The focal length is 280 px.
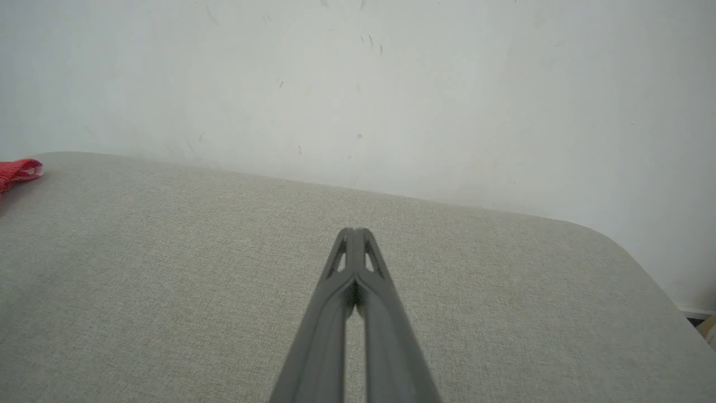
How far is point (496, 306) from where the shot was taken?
26.8cm

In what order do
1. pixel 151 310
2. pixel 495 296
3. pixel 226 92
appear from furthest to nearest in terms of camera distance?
pixel 226 92 > pixel 495 296 > pixel 151 310

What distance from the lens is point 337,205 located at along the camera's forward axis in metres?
0.401

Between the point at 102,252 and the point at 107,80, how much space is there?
517mm

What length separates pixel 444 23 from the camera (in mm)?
409

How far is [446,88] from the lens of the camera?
458 millimetres

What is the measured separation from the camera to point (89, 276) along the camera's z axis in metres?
0.256

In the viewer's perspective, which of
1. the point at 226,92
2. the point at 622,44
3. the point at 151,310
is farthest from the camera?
the point at 226,92

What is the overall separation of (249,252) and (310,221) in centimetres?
8.7

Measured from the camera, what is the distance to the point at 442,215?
400 millimetres

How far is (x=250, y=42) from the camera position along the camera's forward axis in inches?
18.67

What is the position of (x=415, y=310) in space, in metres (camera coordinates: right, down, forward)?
(0.052, 0.082, 0.257)

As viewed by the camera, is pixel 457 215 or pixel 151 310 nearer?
pixel 151 310

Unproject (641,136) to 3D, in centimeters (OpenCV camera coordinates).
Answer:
(46.6, -14.2, 43.6)

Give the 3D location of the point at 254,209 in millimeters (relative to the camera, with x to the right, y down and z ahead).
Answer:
(-143, -18, 372)

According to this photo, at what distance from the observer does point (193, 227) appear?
0.326 metres

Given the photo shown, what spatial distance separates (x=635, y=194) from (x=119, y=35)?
1022 mm

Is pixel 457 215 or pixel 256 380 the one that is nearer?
pixel 256 380

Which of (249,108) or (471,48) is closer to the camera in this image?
(471,48)

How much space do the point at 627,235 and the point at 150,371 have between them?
77.7 cm

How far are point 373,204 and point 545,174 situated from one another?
0.343 metres

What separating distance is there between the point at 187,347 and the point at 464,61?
51.2 centimetres

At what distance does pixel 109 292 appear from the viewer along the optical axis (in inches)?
9.59
